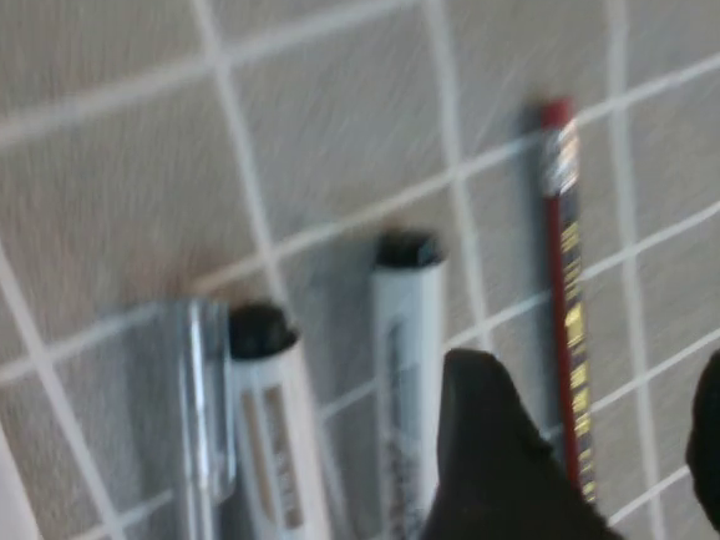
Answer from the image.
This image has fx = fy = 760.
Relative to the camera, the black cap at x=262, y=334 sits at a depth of 0.16 meters.
